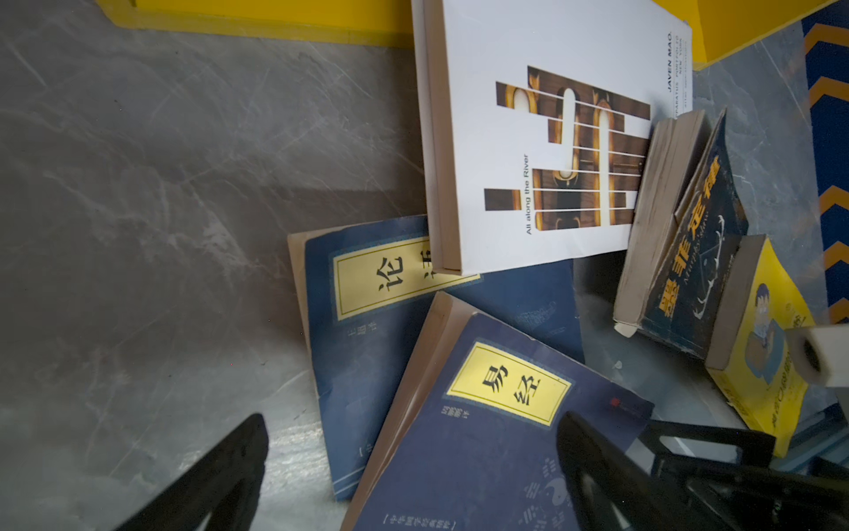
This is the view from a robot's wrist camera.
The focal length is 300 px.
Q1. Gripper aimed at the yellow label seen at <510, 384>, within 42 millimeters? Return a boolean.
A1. False

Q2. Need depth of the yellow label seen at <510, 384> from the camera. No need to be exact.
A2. 176 millimeters

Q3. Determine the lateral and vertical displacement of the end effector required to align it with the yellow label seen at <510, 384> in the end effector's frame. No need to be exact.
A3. Right: 58 millimeters / down: 52 millimeters

